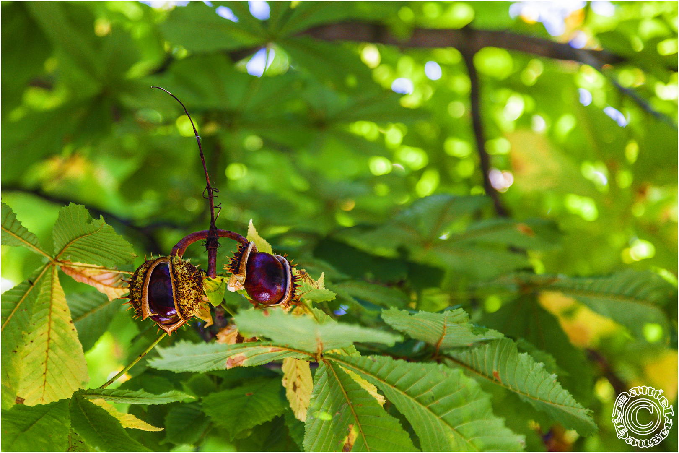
Could you tell me the width of the horse chestnut fruit @ [166, 291]? [meters] Answer: 0.049
